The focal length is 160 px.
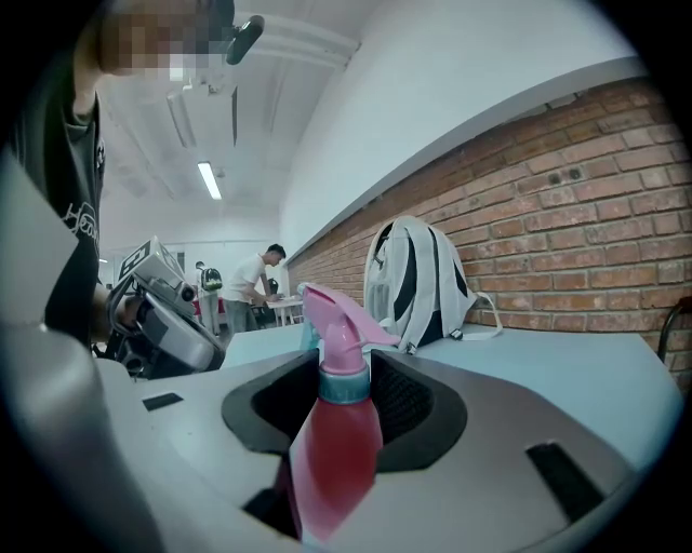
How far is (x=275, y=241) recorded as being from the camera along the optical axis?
388.5 centimetres

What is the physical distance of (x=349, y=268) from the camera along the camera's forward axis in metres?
1.308

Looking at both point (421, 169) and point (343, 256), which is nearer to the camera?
point (421, 169)

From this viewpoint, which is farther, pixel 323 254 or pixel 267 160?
pixel 267 160

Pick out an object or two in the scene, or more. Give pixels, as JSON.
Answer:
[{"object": "spray bottle", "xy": [330, 443]}]

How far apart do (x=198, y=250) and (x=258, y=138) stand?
2.920 meters

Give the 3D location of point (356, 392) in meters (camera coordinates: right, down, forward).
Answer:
(0.005, 0.070, 0.083)

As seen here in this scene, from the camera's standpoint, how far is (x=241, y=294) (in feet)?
5.128

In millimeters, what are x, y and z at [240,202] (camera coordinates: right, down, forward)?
(-2664, -1777, 3486)

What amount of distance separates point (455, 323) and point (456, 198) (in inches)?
18.38

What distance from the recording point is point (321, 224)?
139.3 centimetres

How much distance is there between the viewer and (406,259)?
421mm

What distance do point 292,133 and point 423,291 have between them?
8.809ft

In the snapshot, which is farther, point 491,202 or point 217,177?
point 217,177

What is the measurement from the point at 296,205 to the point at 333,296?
2.422m

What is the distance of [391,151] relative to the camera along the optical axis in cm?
62.1

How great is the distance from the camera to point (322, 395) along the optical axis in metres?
0.085

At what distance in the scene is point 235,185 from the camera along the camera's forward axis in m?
2.772
